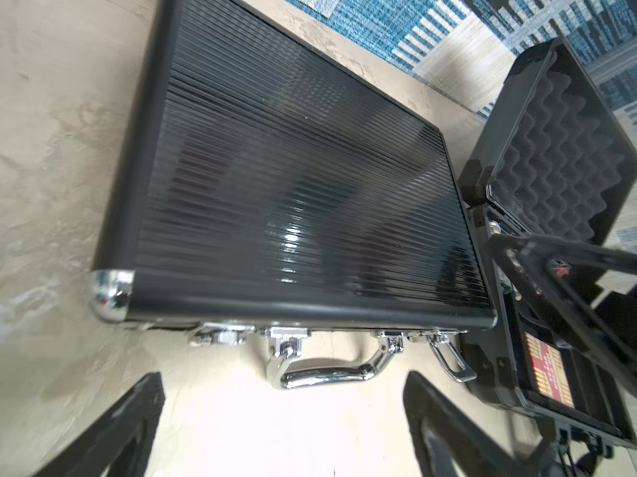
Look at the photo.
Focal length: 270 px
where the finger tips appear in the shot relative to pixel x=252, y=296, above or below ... below
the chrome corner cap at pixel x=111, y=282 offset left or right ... 65 millimetres to the left
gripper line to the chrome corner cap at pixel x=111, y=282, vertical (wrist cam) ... 26 millimetres up
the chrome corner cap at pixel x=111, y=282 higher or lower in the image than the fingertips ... higher
